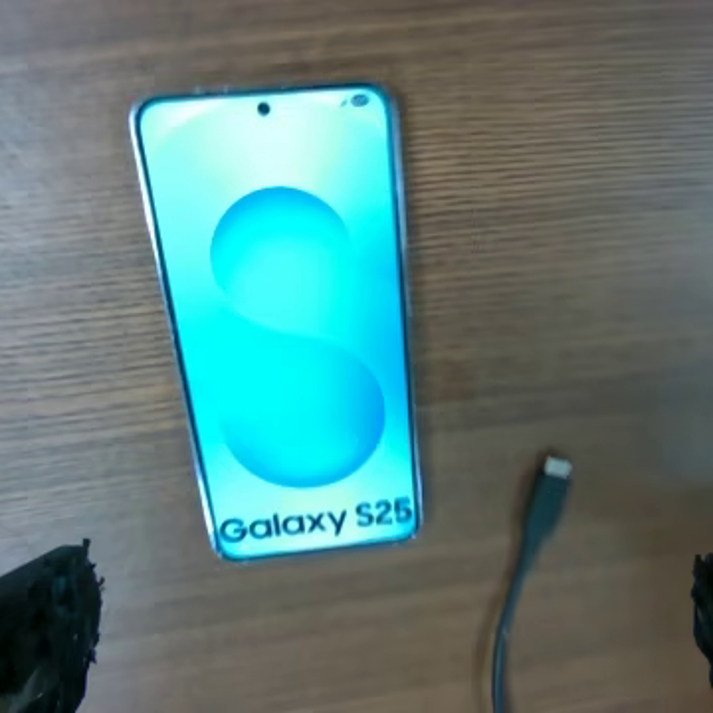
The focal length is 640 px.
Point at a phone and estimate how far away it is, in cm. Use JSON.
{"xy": [270, 165], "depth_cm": 17.6}
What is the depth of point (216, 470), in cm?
20.4
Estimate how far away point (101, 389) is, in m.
0.197
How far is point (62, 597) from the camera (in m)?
0.086
